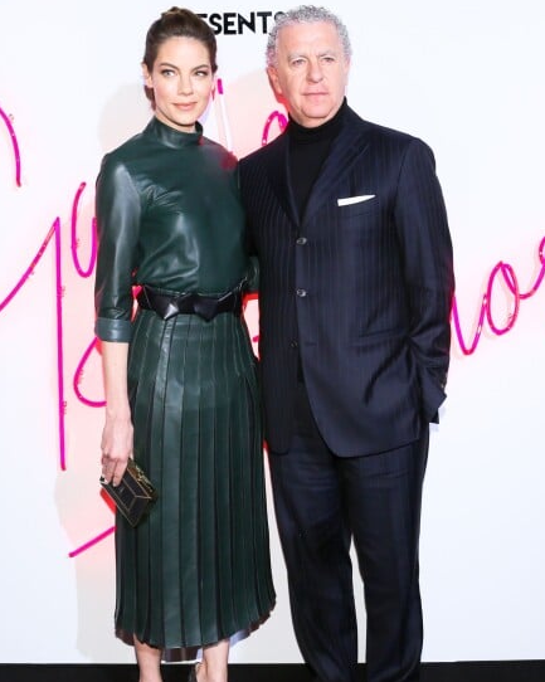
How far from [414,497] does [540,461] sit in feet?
2.14

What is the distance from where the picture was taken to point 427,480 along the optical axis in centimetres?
291

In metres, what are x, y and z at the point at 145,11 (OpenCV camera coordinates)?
(-0.38, -0.99, 2.70)

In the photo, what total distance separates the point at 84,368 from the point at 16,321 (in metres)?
0.26

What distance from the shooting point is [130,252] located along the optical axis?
223 cm

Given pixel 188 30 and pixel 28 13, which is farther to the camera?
pixel 28 13

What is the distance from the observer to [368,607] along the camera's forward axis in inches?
101

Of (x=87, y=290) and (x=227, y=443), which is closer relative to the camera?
(x=227, y=443)

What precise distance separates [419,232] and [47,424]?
1.37 m

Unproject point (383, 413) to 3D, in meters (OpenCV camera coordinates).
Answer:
(0.29, 0.19, 2.34)

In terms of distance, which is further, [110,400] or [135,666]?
[135,666]

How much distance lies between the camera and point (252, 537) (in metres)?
2.47

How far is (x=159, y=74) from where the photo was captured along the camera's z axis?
7.31ft

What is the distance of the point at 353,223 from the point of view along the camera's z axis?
7.43 ft

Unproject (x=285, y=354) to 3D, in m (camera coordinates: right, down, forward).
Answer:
(0.03, 0.04, 2.39)

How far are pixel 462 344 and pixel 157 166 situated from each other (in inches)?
45.1

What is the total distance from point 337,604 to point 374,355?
779mm

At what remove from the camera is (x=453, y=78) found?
2.73 metres

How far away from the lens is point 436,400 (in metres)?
2.36

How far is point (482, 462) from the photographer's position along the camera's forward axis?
9.54ft

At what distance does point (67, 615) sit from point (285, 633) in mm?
724
